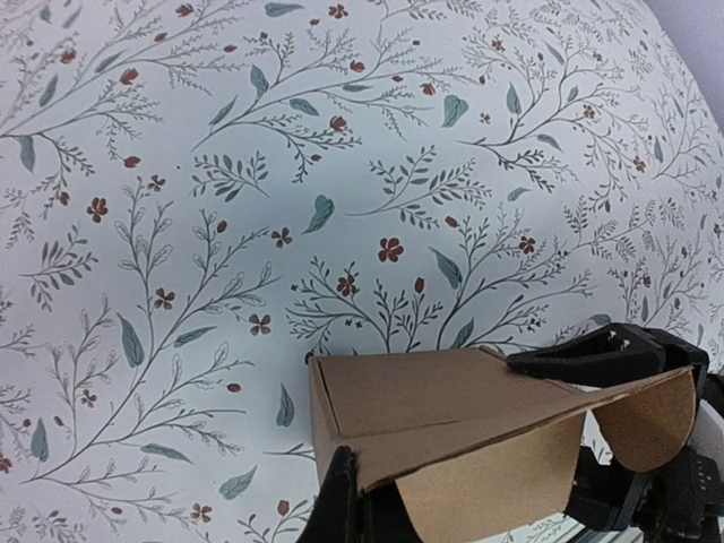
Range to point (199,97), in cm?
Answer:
23.8 cm
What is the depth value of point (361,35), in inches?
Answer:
10.5 in
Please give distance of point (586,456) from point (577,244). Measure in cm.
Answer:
16.3 cm
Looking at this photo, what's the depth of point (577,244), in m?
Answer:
0.272 m
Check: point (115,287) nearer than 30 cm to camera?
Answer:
yes
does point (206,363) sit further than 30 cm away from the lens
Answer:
no
